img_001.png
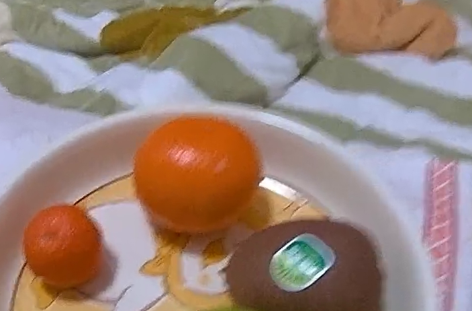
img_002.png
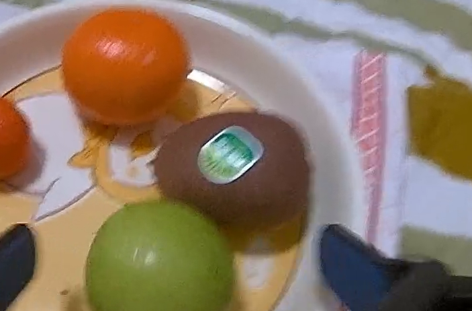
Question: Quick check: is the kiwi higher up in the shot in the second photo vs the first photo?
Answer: Yes

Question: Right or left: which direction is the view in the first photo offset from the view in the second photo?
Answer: Left

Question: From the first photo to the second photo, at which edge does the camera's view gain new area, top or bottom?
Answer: Bottom

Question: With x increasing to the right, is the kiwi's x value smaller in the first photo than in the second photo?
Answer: No

